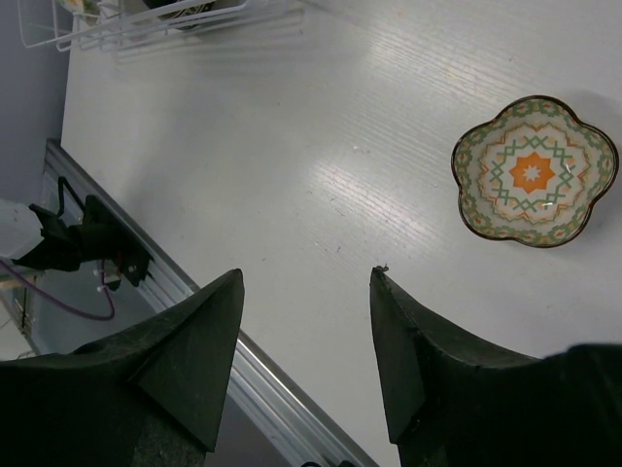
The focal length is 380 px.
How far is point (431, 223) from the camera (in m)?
0.336
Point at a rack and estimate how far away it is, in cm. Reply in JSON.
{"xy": [123, 24], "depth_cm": 56.4}
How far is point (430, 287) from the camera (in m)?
0.345
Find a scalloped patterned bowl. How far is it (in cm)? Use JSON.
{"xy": [535, 167], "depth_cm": 28.1}
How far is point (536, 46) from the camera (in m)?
0.274
